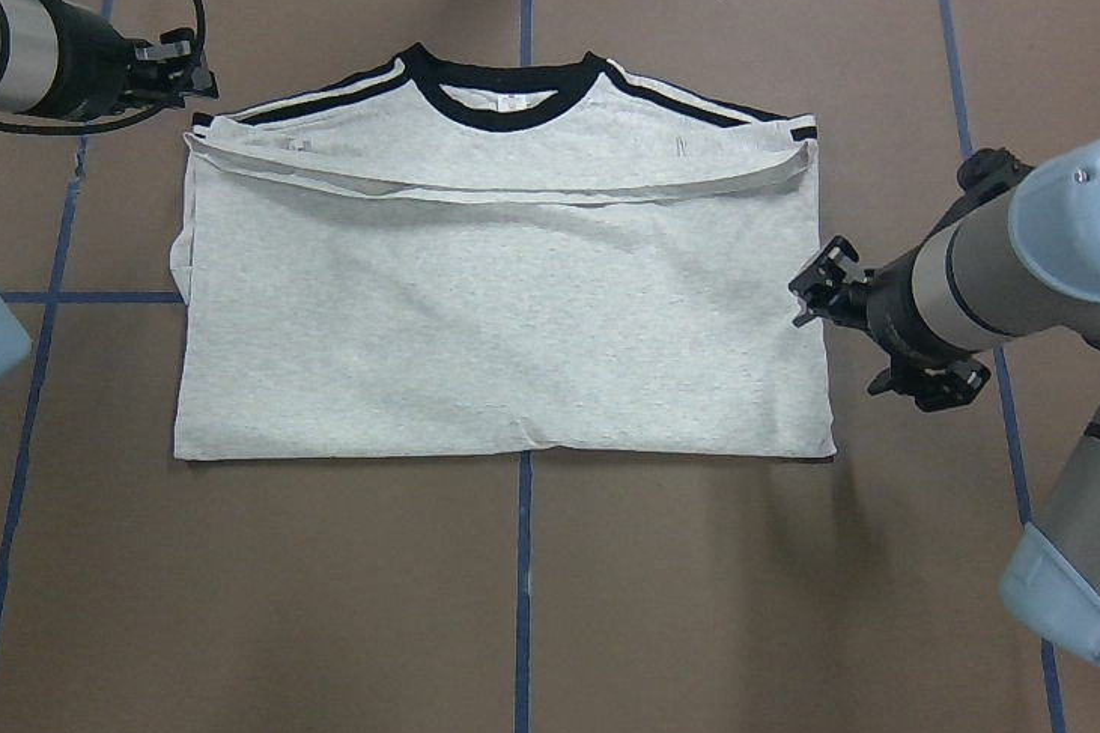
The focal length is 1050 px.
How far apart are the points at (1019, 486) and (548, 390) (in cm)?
38.5
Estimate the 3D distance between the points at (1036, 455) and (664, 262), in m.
0.342
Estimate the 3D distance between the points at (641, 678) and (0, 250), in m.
0.653
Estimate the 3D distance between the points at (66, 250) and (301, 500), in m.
0.315
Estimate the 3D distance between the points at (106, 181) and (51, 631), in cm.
39.8
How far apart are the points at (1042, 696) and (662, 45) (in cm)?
65.1
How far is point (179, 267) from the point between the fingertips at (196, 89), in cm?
14.8
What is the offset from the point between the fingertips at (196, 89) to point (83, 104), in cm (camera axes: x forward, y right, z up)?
-14.7, -2.3, -5.6
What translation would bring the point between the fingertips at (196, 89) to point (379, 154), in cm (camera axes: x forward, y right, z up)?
11.0, 12.5, -2.2
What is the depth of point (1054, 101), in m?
0.977
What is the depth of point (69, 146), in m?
0.942
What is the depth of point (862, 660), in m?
0.794
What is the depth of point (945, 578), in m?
0.819
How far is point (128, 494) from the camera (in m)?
0.831
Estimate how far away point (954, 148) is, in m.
0.960
